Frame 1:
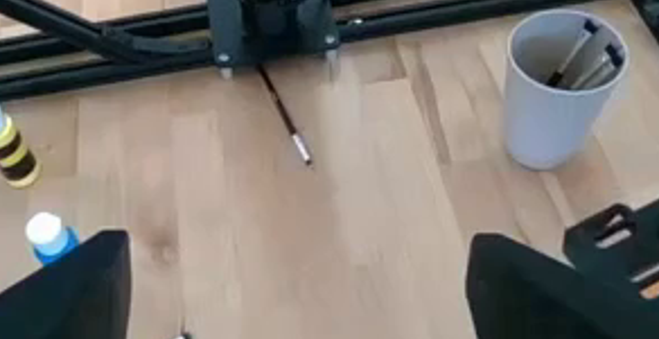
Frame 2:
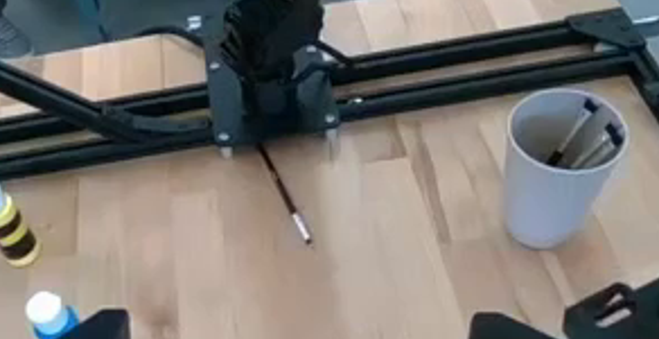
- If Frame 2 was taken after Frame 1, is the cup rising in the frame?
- No
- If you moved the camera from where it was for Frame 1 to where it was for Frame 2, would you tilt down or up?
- Up
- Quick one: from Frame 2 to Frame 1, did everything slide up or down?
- Up
